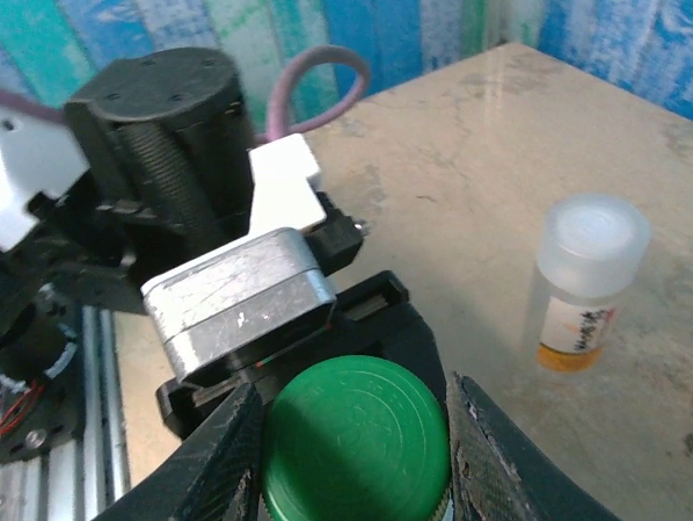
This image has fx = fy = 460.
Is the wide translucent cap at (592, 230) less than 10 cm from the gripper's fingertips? No.
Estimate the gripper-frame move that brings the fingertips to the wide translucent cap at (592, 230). 13.9 cm to the right, 4.0 cm down, 17.1 cm forward.
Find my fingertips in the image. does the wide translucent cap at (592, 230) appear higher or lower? Higher.
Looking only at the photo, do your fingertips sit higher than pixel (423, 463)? Yes.
